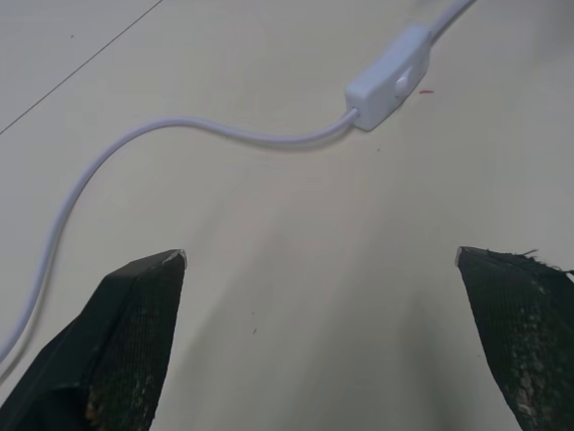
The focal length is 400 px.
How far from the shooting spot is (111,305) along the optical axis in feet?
0.223

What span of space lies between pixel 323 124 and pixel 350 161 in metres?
0.029

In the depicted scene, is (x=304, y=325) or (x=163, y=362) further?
(x=304, y=325)

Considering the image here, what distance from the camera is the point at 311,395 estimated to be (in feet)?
0.446

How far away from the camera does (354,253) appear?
0.163 m

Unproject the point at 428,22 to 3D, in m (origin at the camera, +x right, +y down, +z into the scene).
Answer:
(0.083, -0.113, 0.231)

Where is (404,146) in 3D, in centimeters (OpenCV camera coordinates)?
(5.6, -3.3, 18.9)

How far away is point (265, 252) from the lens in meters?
0.172

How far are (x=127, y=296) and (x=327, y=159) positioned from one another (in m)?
0.139

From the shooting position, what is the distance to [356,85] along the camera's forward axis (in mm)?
182

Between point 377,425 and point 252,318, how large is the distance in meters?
0.060

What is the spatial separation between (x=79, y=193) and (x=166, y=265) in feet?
0.509

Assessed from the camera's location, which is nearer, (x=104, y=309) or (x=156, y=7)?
(x=104, y=309)

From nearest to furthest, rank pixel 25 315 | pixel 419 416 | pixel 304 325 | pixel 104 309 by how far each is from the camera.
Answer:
pixel 104 309, pixel 419 416, pixel 304 325, pixel 25 315

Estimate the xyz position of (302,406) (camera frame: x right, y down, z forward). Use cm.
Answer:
(0.5, 6.6, 13.4)

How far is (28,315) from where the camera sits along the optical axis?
0.181m

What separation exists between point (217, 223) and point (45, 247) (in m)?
0.091

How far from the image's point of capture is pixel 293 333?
0.150m

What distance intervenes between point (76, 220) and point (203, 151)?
0.075m

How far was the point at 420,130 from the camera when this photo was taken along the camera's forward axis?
0.192m

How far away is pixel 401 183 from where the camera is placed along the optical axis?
6.98 inches

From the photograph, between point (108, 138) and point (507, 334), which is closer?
point (507, 334)

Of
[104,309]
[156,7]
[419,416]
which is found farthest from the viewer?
[156,7]
